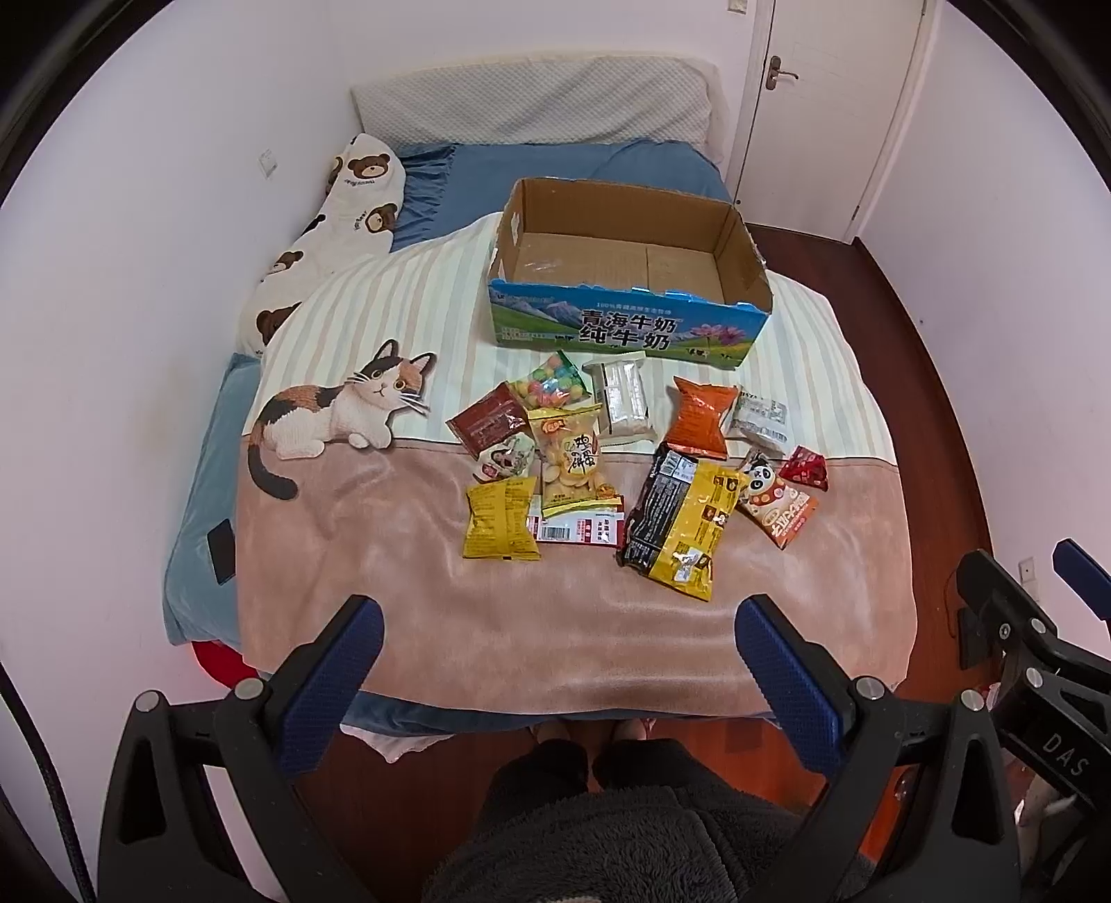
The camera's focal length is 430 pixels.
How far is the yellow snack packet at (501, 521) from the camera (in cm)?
47.5
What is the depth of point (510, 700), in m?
0.390
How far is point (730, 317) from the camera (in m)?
0.425
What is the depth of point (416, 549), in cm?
44.9
